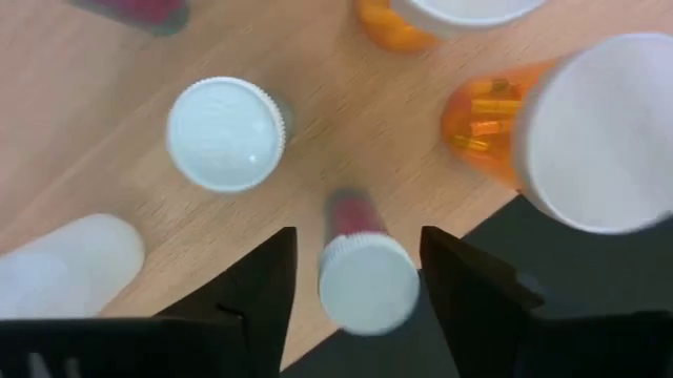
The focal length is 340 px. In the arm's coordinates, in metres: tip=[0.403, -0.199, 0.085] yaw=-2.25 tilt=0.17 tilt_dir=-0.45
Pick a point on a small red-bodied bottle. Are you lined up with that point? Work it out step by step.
Small red-bodied bottle: at (363, 275)
Where the gripper would land: (366, 247)
Gap right in the image ≈ -0.002 m
Gap up in the image ≈ 0.001 m
Image right, in the arm's axes = (cos(yaw), sin(yaw)) = (cos(-2.25), sin(-2.25)) = (-0.628, -0.778)
Image up, in the arm's axes = (-sin(yaw), cos(yaw)) = (0.778, -0.628)
Move = gap right * image right + gap up * image up = -0.002 * (-0.628, -0.778) + 0.001 * (0.778, -0.628) = (0.002, 0.001) m
Goal = tip + move = (0.403, -0.199) + (0.002, 0.001) = (0.405, -0.198) m
Distance to move = sqrt(0.002^2 + 0.001^2) = 0.002 m
Lined up (within 0.02 m)? 0.002 < 0.02, so yes
